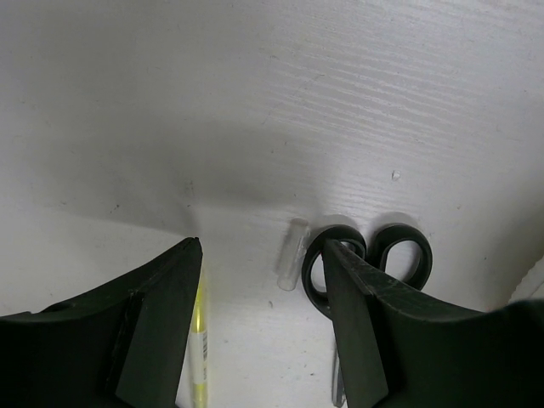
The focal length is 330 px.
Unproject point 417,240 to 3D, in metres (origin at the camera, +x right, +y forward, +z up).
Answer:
(0.067, 0.156, -0.015)

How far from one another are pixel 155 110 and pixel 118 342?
85mm

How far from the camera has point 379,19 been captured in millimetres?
112

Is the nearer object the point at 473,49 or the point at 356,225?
the point at 473,49

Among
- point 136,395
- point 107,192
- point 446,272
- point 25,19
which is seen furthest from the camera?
point 446,272

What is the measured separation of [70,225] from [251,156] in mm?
88

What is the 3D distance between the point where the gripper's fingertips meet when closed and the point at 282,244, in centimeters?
1.4

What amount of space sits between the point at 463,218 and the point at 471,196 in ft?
0.040

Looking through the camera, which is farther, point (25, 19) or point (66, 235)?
point (66, 235)

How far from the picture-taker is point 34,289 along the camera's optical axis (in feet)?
0.550

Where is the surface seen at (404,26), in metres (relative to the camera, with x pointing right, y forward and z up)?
(0.045, 0.113, 0.063)

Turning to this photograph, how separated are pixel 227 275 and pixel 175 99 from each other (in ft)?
0.291

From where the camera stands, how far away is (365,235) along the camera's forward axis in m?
0.159

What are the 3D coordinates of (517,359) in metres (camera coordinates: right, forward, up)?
(0.026, 0.036, -0.016)

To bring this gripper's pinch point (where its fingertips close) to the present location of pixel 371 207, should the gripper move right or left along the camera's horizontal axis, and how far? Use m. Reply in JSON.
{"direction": "right", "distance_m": 0.050}

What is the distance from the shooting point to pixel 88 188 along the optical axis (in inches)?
5.50

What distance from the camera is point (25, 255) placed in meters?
0.156

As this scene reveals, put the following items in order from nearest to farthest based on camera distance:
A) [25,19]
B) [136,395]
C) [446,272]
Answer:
1. [136,395]
2. [25,19]
3. [446,272]

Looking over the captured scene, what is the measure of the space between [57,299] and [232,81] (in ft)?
0.477

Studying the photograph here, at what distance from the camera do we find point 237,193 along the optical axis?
0.144 m

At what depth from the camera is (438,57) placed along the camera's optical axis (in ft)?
0.390

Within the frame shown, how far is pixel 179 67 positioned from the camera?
0.117m

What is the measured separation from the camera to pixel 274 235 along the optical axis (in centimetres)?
15.7

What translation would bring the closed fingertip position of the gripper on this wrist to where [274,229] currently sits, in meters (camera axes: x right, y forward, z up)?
(0.006, 0.006, 0.006)

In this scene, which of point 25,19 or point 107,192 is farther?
point 107,192

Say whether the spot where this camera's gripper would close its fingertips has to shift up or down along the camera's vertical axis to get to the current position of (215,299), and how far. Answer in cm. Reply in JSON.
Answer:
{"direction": "down", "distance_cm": 3.2}

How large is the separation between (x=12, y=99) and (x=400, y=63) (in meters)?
0.141
